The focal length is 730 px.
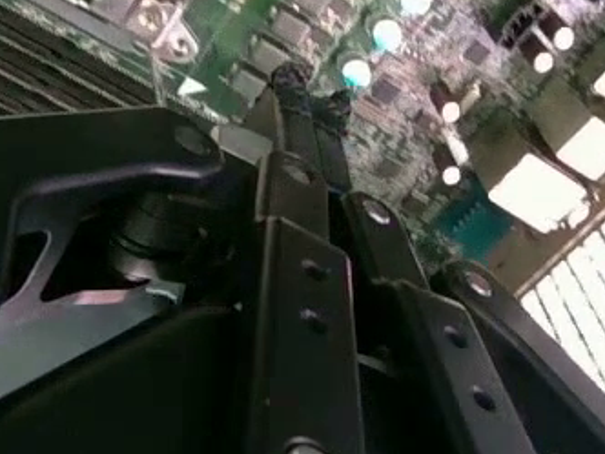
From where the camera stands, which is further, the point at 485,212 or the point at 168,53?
the point at 485,212

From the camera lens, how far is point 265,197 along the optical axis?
4.25 inches

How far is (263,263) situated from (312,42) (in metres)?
0.128

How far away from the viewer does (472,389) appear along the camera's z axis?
8.7cm

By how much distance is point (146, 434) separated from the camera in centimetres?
6.8

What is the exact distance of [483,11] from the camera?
0.663 ft

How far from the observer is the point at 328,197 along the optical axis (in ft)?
0.411

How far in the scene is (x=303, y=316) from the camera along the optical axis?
84 mm

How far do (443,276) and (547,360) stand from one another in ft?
0.065

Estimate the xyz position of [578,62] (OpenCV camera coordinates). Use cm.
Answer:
(7.9, -4.7, 21.2)

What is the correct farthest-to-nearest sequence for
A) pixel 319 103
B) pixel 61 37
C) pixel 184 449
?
pixel 61 37, pixel 319 103, pixel 184 449

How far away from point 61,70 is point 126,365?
153 millimetres

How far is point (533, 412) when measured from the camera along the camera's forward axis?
0.342 feet

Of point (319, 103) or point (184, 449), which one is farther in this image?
point (319, 103)

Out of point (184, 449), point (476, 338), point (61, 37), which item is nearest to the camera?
point (184, 449)

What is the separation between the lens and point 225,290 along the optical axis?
3.90 inches

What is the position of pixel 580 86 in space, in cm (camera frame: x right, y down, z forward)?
(7.8, -4.0, 20.8)

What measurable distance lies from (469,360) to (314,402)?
27 millimetres

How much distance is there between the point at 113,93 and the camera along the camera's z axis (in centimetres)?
20.9

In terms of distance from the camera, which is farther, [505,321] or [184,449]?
[505,321]

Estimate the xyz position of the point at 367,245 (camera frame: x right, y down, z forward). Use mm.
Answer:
(10, 3, 114)

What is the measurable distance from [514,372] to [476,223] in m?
0.133

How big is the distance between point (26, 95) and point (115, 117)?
0.118 metres
